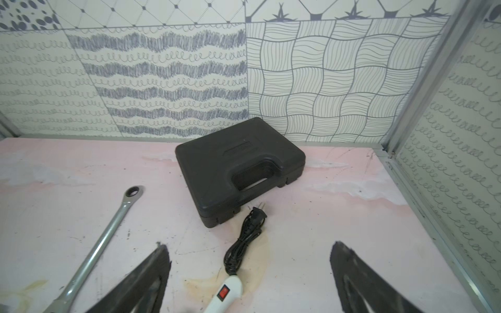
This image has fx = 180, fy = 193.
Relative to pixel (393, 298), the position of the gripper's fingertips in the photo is higher.
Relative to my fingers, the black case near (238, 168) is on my left.
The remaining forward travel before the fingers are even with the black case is 22.8 cm.
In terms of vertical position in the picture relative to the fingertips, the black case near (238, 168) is further up.
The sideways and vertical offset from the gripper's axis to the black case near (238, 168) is 2.0 cm left and 8.7 cm down.
